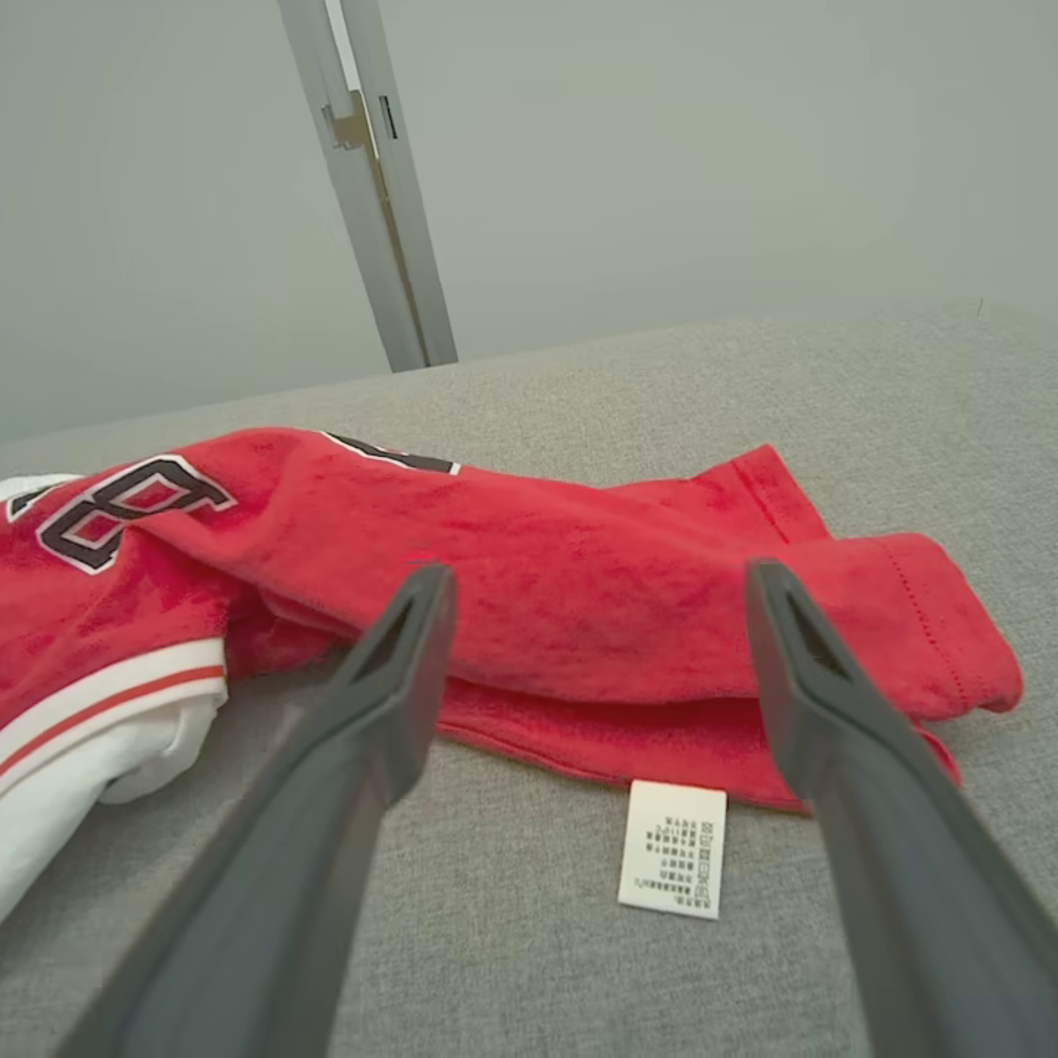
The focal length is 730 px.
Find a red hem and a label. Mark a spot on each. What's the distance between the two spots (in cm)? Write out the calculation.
Red hem: pixel (660, 647), depth: about 20.0 cm
Label: pixel (673, 847), depth: about 18.4 cm
Difference across the image: about 4.8 cm
Depth difference = 20.0 - 18.4 = 1.6 cm
Total distance = sqrt(difference across the image^2 + depth difference^2) = sqrt(4.8^2 + 1.6^2) = 5.1 cm
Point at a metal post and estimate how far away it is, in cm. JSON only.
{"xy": [372, 178], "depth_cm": 67.5}
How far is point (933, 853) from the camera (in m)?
0.06
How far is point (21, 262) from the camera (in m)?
0.68
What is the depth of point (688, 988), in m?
0.17
